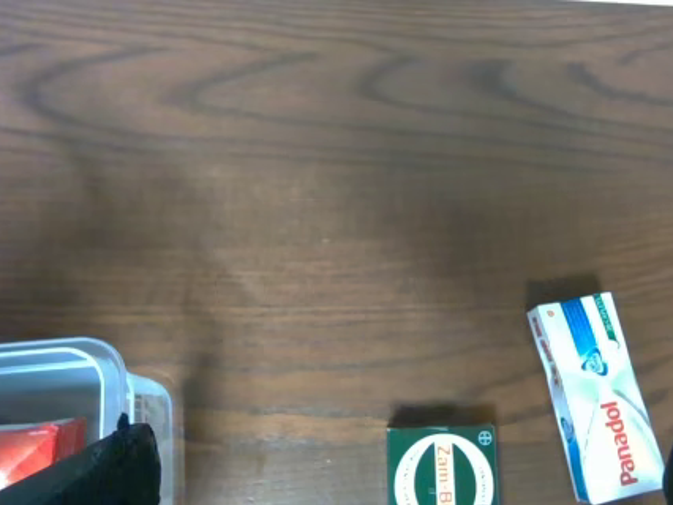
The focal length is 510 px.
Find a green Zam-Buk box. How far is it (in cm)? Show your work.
Pixel: (441, 458)
Edge pixels: (389, 487), (498, 484)
Size in the image = sqrt((498 - 389)**2 + (487 - 484)**2) = 109 px
True size ~ 6.2 cm
Depth = focal length * true size / size in the image = 510 * 6.2 / 109 = 29.0 cm
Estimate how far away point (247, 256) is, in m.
0.338
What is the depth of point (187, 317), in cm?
32.4
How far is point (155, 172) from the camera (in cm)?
34.8
